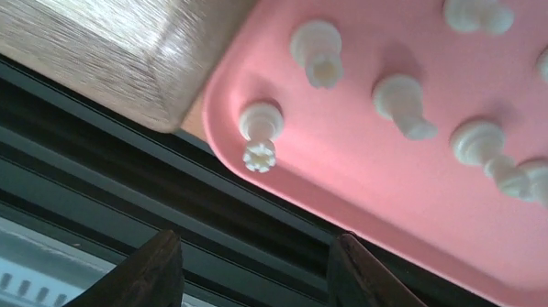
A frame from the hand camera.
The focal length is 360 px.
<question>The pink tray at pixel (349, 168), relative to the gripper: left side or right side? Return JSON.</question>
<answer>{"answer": "right"}</answer>
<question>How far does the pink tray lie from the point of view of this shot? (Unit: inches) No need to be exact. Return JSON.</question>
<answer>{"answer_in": 6}</answer>
